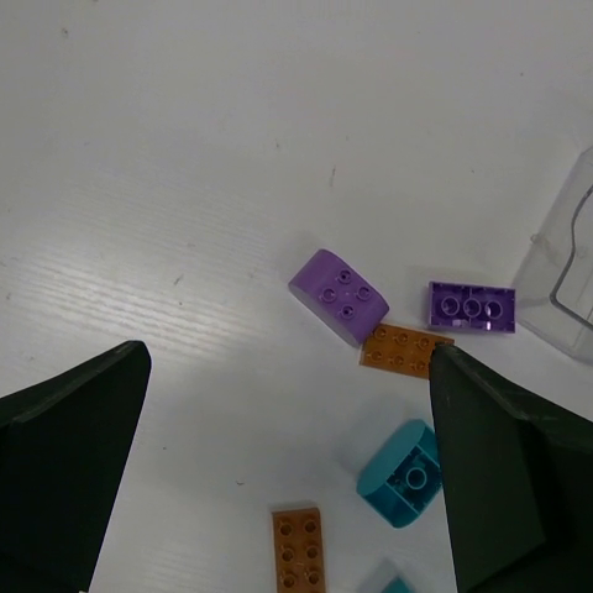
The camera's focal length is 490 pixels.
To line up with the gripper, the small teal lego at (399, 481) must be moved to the left in this image.
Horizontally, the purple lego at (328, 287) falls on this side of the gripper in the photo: right
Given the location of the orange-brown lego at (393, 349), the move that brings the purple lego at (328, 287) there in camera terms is 47 mm right, 42 mm down and 35 mm forward.
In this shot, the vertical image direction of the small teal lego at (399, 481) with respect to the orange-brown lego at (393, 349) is down.
